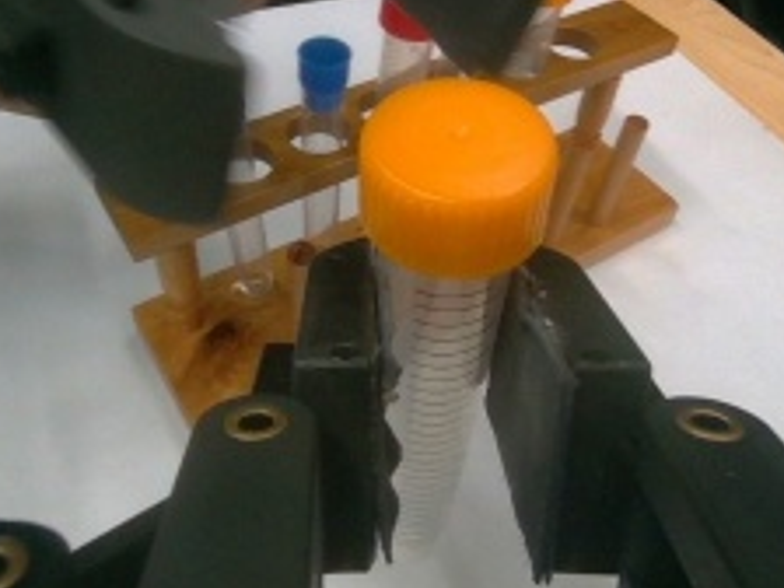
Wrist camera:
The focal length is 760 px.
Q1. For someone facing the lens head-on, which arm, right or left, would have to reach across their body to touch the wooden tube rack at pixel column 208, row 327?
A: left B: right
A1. A

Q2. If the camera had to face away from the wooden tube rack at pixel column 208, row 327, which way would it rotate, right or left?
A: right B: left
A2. A

